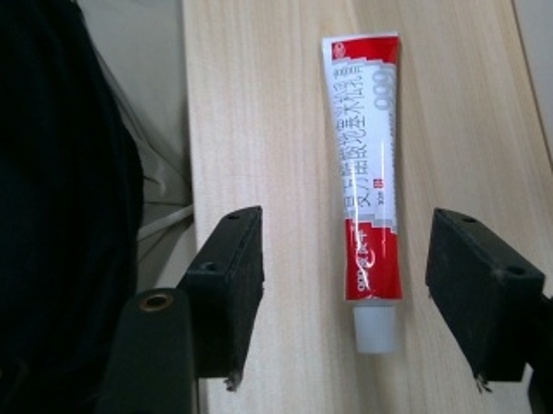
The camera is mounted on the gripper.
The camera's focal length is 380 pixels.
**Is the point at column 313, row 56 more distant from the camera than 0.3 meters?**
no

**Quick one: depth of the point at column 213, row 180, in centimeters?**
17.1 centimeters

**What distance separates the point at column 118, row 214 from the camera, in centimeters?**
25.0 centimeters

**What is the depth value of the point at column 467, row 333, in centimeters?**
7.8 centimeters

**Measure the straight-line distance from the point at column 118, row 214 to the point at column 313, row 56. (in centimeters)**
16.0 centimeters

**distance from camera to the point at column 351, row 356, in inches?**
5.7 inches

